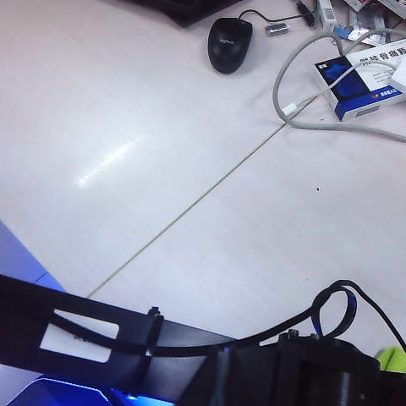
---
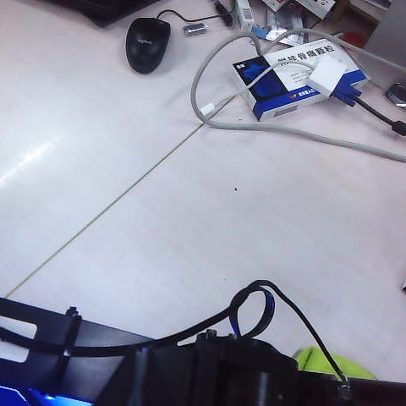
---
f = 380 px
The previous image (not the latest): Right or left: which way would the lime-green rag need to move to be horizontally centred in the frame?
left
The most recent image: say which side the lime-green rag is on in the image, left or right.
right
